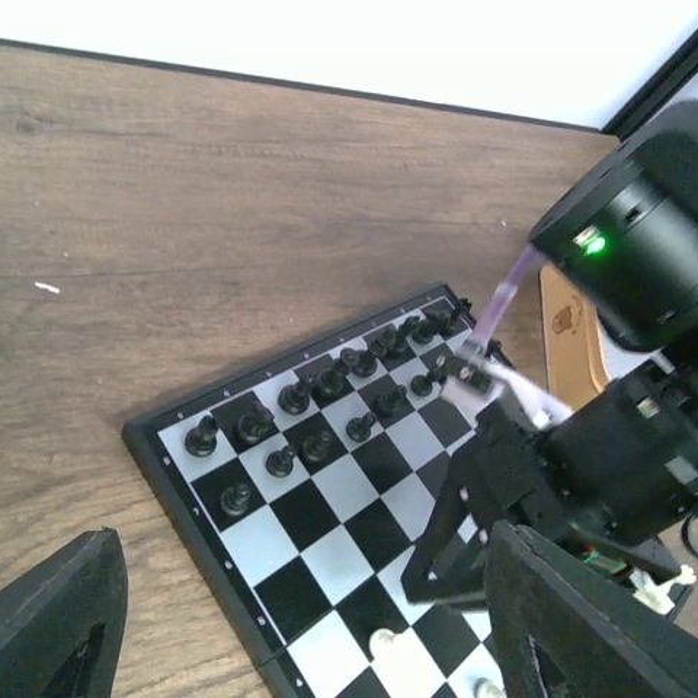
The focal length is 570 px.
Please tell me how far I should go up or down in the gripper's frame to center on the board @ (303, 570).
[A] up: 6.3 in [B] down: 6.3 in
B

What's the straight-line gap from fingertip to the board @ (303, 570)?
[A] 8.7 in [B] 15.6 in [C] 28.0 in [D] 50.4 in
A

